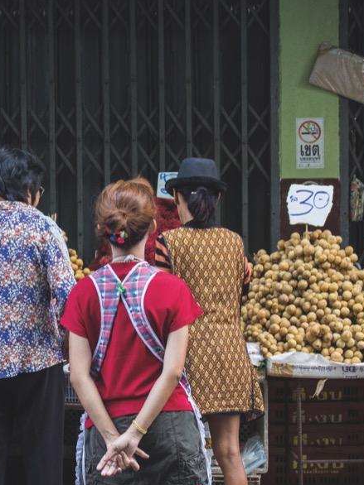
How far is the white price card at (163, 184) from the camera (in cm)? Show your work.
Endpoints: (167, 171), (167, 199)
Actual size ≈ 19.7 cm
Size in pixels = 199 - 171 = 28 px
Focal length ≈ 1950 px
Distance from the camera = focal length * actual size / size in pixels = 1950 * 19.7 / 28 = 1372.0 cm
